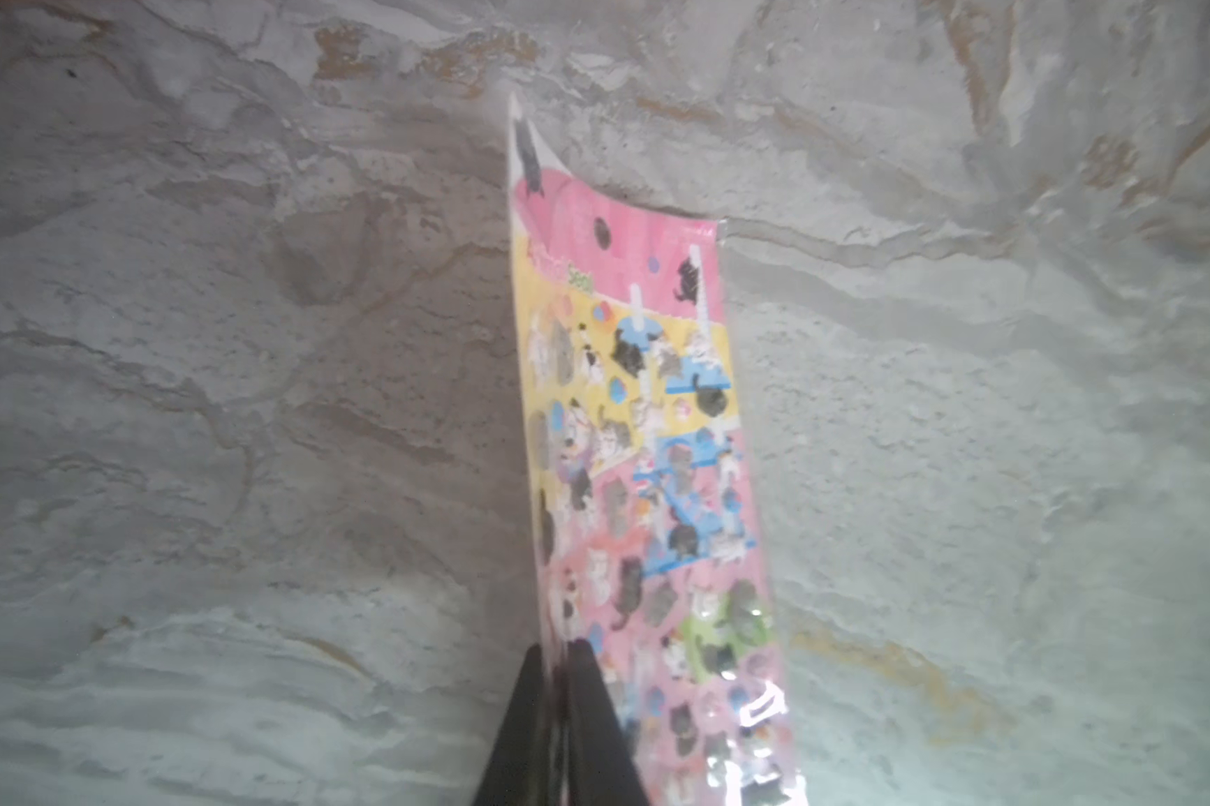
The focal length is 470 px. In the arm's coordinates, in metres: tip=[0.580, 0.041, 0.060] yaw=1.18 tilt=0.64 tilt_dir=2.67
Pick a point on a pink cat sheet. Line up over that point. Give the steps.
Pink cat sheet: pixel (648, 546)
Spot straight below the gripper: (561, 661)
Offset right in the picture ≈ 0.025 m
Offset up in the picture ≈ 0.017 m
Picture right, in the arm's axes = (cos(yaw), sin(yaw)) = (cos(1.18), sin(1.18)) = (0.381, 0.925)
Picture up, in the arm's axes = (-sin(yaw), cos(yaw)) = (-0.925, 0.381)
Move = offset right · picture right + offset up · picture up = 0.025 · (0.381, 0.925) + 0.017 · (-0.925, 0.381) = (-0.006, 0.030) m
Goal = tip + move = (0.580, 0.041) + (-0.006, 0.030) = (0.574, 0.071) m
Length of the move = √((-0.006)² + 0.030²) = 0.031 m
Already lined up (within 0.02 m)? 0.031 ≥ 0.02, so no
